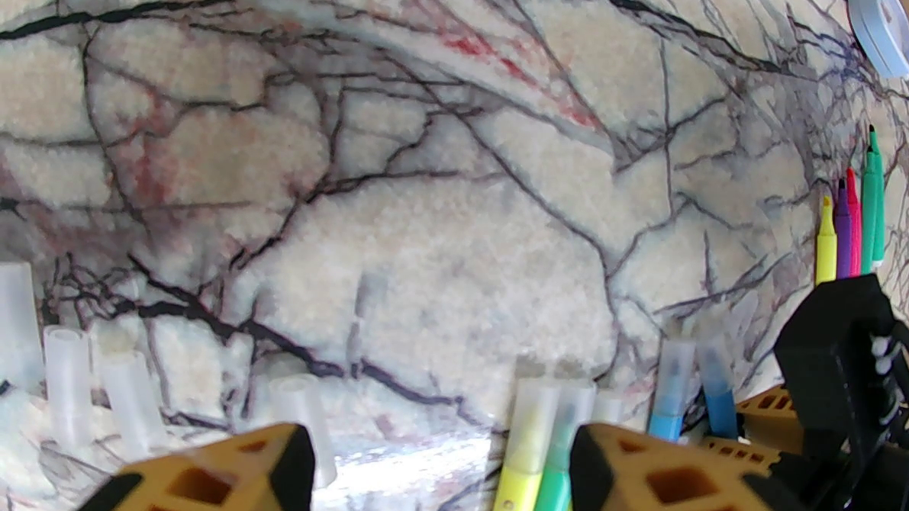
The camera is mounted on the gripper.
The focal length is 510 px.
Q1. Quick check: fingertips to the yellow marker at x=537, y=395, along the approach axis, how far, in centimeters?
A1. 5.6 cm

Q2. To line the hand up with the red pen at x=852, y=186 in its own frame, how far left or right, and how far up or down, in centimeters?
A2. 31.3 cm right / 3.7 cm down

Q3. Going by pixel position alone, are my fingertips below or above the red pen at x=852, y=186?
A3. below

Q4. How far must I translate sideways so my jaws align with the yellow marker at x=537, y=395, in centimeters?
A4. 4.1 cm right

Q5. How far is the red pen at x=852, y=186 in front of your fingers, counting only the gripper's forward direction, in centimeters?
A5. 17.5 cm

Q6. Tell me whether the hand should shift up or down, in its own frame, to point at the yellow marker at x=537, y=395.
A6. down

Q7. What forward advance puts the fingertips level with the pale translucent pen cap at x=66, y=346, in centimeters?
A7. 2.1 cm

